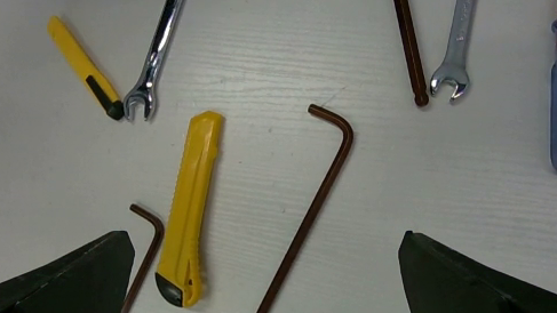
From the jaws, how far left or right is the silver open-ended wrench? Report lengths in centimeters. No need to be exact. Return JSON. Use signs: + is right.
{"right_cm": -7}
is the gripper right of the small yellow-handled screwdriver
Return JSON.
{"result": true}
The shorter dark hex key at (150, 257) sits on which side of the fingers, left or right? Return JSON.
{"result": "left"}
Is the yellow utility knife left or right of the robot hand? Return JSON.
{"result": "left"}
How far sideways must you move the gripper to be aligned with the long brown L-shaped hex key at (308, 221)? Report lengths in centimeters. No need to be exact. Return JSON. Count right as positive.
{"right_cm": 3}
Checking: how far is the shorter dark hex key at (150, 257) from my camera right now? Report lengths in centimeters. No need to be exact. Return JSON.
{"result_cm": 30}
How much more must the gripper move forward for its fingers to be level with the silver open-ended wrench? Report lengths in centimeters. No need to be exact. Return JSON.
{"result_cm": 21}
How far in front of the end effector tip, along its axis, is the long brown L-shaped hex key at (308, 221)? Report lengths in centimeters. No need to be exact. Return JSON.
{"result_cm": 8}
